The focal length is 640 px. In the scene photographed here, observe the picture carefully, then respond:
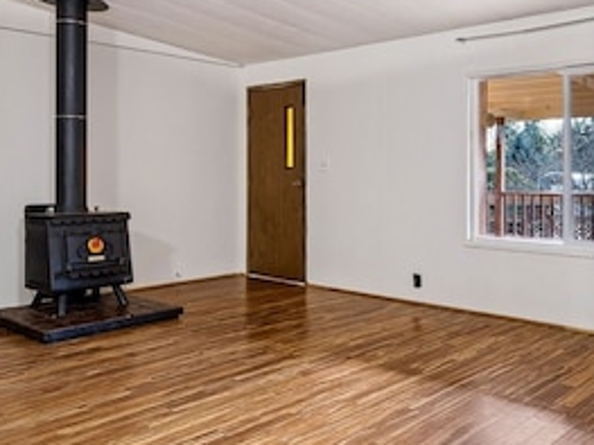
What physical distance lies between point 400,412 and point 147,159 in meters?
4.02

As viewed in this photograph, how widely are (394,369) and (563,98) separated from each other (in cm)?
237

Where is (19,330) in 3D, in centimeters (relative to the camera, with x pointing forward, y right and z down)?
(467, -189, 72)

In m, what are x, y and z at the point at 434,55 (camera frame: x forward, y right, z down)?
(5.22, 1.18, -1.43)

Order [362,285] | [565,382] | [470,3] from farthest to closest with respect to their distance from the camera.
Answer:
[362,285] > [470,3] > [565,382]

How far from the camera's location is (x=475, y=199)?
5104 mm

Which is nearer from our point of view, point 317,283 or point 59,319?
point 59,319

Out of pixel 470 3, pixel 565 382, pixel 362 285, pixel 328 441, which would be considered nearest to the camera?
pixel 328 441

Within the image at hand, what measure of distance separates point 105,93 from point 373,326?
3210 mm

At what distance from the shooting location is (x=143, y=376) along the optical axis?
3.70 metres

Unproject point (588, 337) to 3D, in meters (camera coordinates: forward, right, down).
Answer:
(4.31, 2.01, 0.78)

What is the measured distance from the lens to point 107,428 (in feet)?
9.85

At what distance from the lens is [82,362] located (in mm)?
3985

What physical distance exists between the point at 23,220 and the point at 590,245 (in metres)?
4.44

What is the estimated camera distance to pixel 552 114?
15.5ft

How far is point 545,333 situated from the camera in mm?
4461

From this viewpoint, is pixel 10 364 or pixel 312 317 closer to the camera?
pixel 10 364

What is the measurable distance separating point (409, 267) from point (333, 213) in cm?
99

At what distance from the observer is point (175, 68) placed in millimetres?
6373

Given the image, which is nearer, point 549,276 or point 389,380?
point 389,380

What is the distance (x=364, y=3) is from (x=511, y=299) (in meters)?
2.50

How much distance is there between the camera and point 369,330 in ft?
15.2

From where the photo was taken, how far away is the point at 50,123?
5.61m
